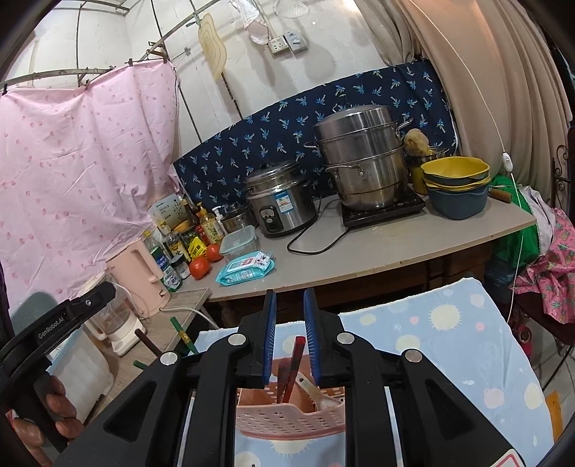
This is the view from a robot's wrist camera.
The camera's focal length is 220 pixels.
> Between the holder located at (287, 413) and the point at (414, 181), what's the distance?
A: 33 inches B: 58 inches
A: 33 inches
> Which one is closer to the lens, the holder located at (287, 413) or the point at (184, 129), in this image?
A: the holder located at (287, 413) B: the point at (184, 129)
A: the holder located at (287, 413)
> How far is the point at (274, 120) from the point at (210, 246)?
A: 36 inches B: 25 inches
B: 25 inches
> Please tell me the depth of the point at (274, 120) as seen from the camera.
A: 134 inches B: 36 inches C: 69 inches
B: 36 inches
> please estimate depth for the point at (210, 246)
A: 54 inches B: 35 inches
B: 35 inches
